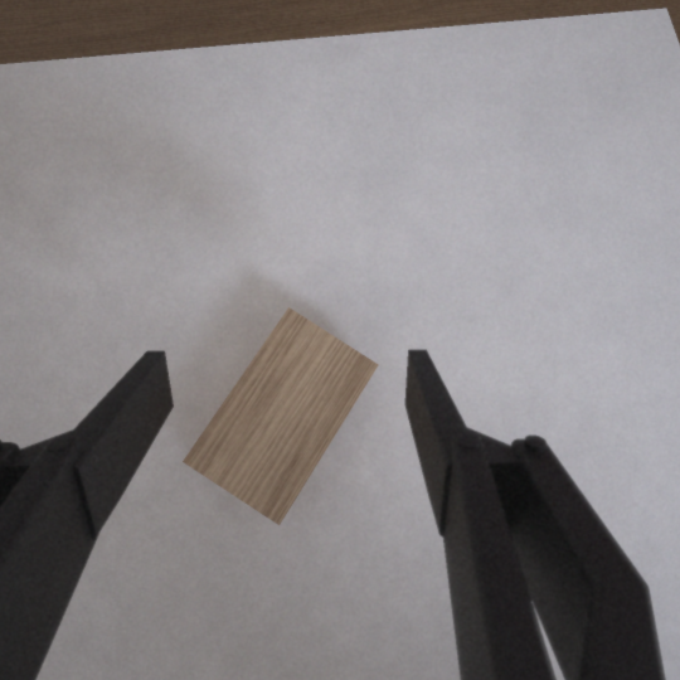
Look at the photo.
Input: From the camera, how far is pixel column 601, row 363, in inches? Number only.
Output: 11.0
Input: From the camera, how far is the block at column 281, row 416, in inches? Number only.
Output: 8.9
Input: From the camera, how far is pixel column 224, row 108, in inches? Number only.
Output: 11.4
Input: From the camera, how far is pixel column 207, row 232, in inches? Number only.
Output: 10.7
Input: From the camera, how far is pixel column 61, row 144, in inches? Number only.
Output: 10.8
Input: From the camera, how far is pixel column 265, row 176, in inches? Number only.
Output: 11.1
Input: How much deeper does pixel column 598, row 404 sit in the image than pixel column 212, row 451, in inches? Number only.
Output: 2.1
Input: Estimate the real-world distance between pixel column 265, row 176 and the block at column 281, row 416. Report lengths in inches. Number only.
Output: 5.6
